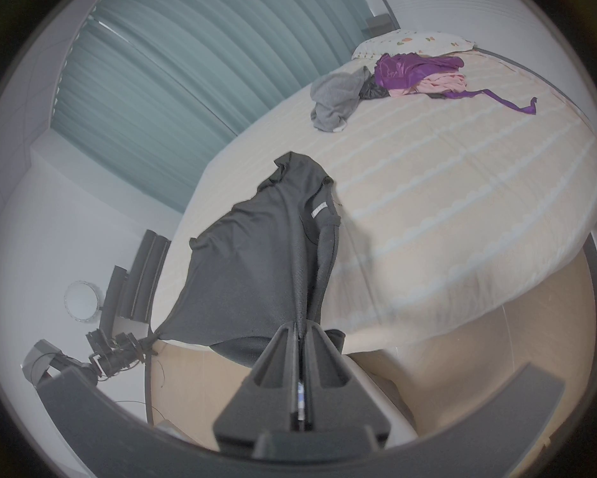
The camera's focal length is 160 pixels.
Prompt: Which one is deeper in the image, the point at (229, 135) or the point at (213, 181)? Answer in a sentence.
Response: I'd go with the point at (229, 135).

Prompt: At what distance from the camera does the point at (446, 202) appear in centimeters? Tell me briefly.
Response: Maybe 18.5 centimetres.

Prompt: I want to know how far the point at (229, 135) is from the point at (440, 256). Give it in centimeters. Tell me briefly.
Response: Approximately 189.2 centimetres.

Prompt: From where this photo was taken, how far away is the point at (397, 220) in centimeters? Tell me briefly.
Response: About 22.0 centimetres.

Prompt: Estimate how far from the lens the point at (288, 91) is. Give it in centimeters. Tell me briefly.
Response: Close to 115.6 centimetres.

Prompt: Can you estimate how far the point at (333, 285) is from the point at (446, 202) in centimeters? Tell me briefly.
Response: 20.7 centimetres or so.

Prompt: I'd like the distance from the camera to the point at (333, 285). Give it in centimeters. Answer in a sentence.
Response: It's about 23.4 centimetres away.

